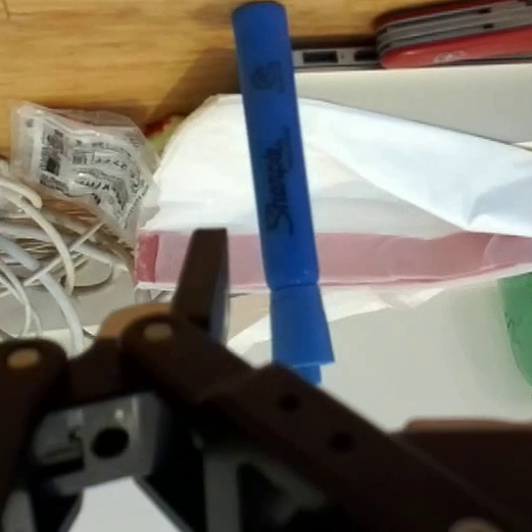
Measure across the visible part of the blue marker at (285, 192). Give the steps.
Actual span ~ 1.6 cm
Opposite edges: (255, 197), (308, 189)
Span in the image = sqrt((308 - 255)**2 + (197 - 189)**2) = 54 px
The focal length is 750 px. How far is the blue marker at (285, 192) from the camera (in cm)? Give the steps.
Distance = focal length * actual span / span in the image = 750 * 1.6 / 54 = 22.2 cm
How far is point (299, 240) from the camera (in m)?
0.217
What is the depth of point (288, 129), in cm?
22.4
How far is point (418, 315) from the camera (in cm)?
59.1
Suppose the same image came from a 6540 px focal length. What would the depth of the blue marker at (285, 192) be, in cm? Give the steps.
Distance = focal length * actual span / span in the image = 6540 * 1.6 / 54 = 193.8 cm
